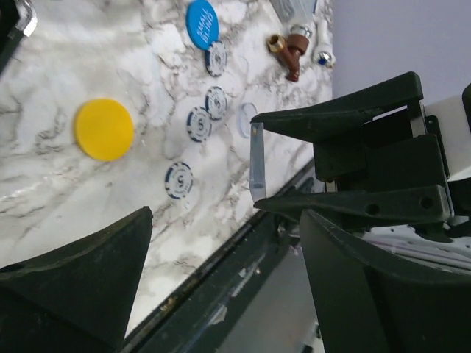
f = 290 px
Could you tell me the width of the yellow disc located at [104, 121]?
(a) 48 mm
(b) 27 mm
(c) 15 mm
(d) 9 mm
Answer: (a) 48 mm
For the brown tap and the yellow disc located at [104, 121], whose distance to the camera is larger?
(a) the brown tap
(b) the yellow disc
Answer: (a) the brown tap
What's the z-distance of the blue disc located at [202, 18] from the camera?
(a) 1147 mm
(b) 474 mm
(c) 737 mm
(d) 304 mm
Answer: (d) 304 mm
